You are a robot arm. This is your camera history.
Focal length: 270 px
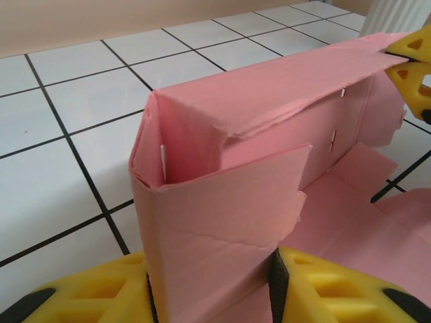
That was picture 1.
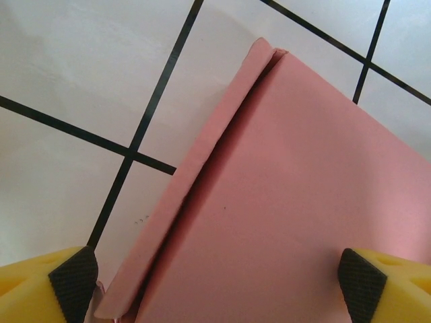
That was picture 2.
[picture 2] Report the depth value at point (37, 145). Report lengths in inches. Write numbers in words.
Four inches
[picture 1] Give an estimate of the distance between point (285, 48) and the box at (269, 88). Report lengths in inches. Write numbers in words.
Fourteen inches
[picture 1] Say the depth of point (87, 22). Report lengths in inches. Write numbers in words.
Sixteen inches
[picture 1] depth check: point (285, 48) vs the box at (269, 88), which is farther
Point (285, 48)
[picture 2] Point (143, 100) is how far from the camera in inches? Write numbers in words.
Five inches
